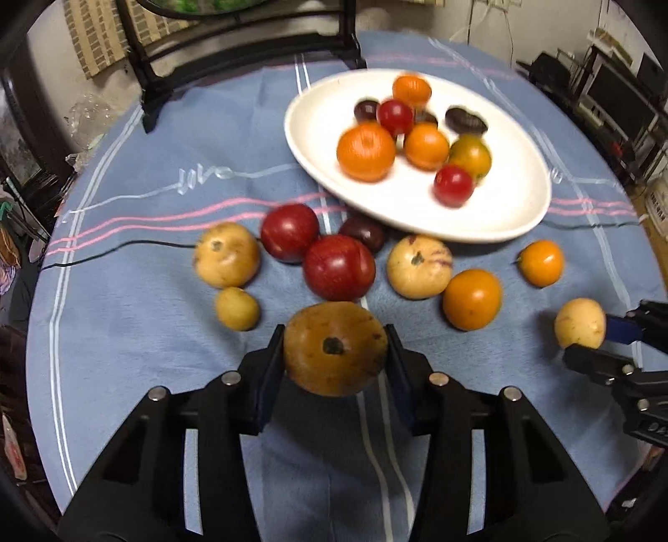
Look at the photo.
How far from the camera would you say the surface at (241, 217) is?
7.2 in.
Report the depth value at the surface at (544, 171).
6.7 in.
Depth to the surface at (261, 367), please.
3.3 in.
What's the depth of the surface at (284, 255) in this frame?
6.2 in.
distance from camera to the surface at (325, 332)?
3.9 in.
